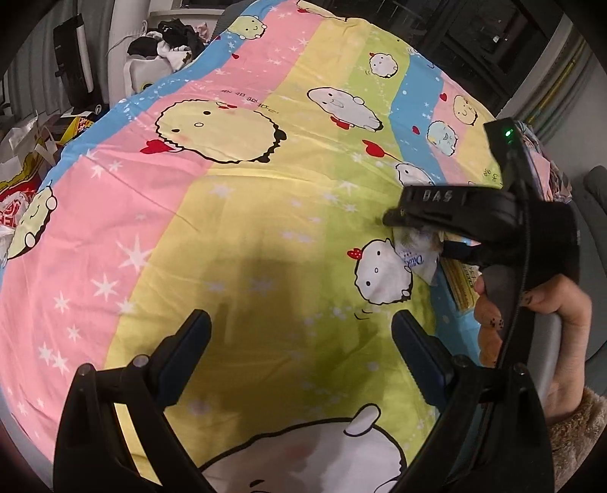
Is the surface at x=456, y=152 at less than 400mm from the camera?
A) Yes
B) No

B) No

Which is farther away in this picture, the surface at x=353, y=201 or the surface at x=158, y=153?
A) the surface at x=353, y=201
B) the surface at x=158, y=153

A) the surface at x=353, y=201

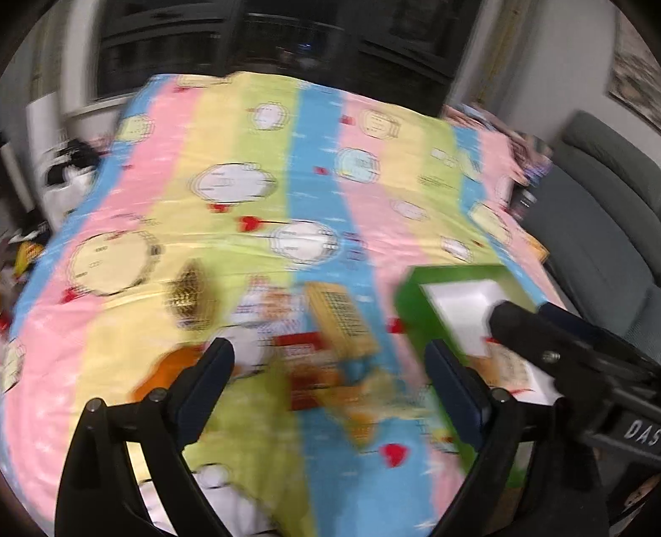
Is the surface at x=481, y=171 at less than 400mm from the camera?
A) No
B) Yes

A) No

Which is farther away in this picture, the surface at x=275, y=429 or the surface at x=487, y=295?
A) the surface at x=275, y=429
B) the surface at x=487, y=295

B) the surface at x=487, y=295

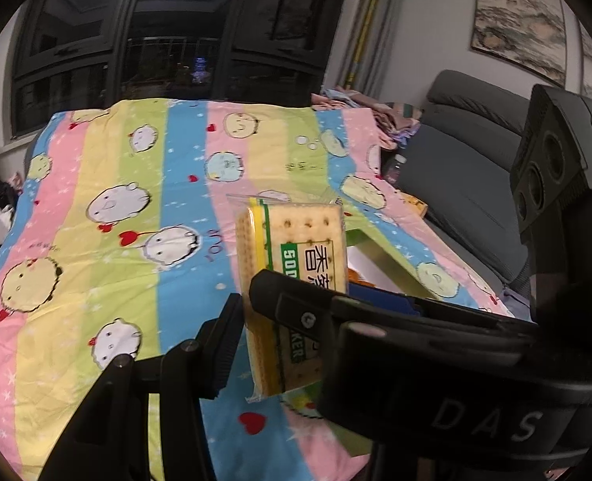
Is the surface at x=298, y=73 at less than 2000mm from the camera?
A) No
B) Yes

B) Yes

